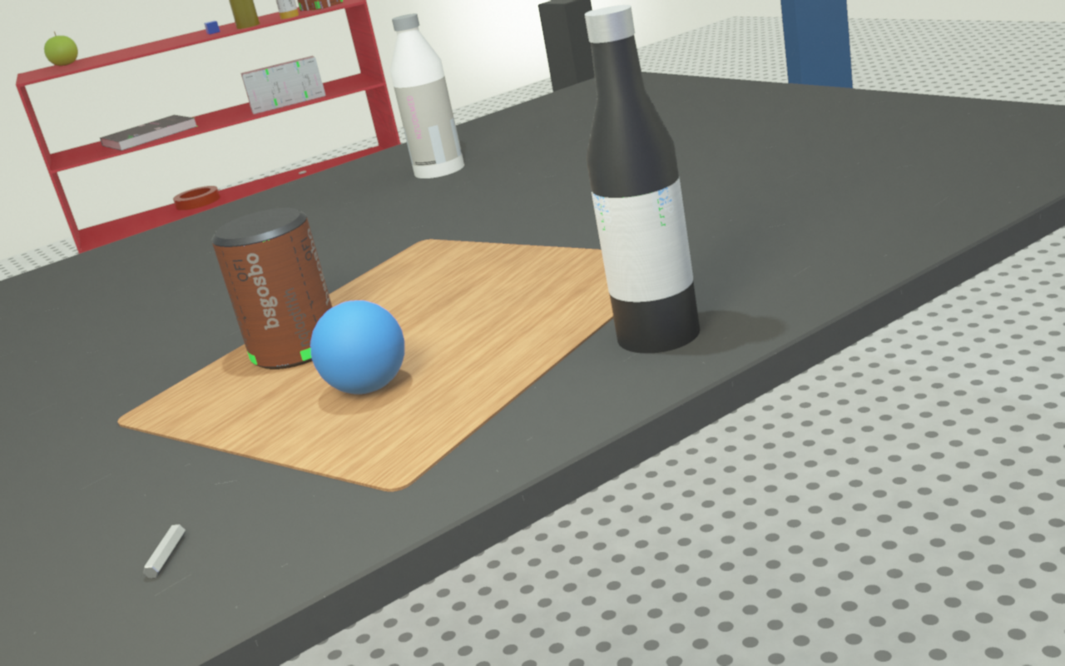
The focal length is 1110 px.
[request] From this vantage point, how far off is the ball @ (358, 347)?
[reply] Around 76.1 cm.
[request] how far is the bottle @ (637, 196) from the spot at (882, 182) in real life
[reply] Around 37.4 cm.
[request] Estimate depth: the can @ (273, 284).
[reply] Around 83.8 cm.
[request] Give the depth of the spot at (624, 181) relative to the camera.
[reply] Around 72.8 cm.
[request] I want to know how far the spot at (624, 181) is from the can @ (273, 284).
[reply] Around 28.5 cm.
[request] So how far is the spot at (914, 415) from the ball @ (358, 347)?
[reply] Around 180.9 cm.
[request] please estimate depth for the bottle @ (637, 196)
[reply] Around 73.1 cm.
